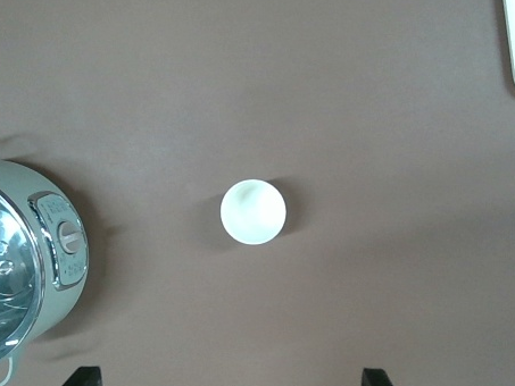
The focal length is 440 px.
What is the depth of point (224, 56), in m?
0.576
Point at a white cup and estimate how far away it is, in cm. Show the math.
Pixel: (251, 207)
Endpoints: (230, 189), (276, 234)
Size in the image = √((276 - 230)² + (234 - 189)²) = 64 px
Actual size ≈ 8.0 cm
Depth = focal length × actual size / size in the image = 440 × 8.0 / 64 = 55.0 cm
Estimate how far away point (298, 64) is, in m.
0.573
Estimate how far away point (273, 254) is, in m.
0.612
